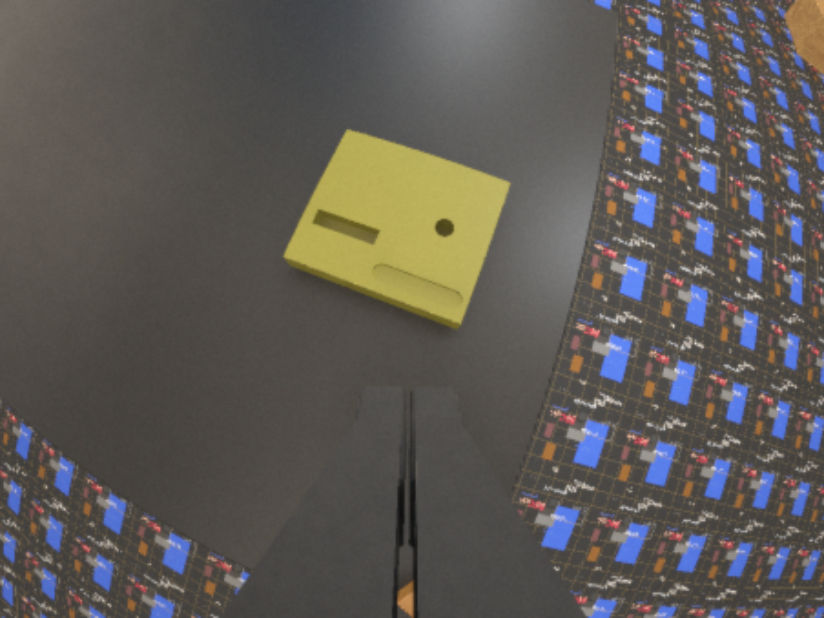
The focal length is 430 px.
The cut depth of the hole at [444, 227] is 1.7 centimeters.
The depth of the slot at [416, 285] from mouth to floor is 0.4 centimeters.
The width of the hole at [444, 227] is 1.5 centimeters.
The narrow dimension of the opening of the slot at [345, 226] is 1.3 centimeters.
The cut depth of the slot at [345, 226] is 1.3 centimeters.
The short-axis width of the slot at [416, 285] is 1.5 centimeters.
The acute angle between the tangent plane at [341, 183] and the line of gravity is 90°.
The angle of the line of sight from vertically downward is 11°.
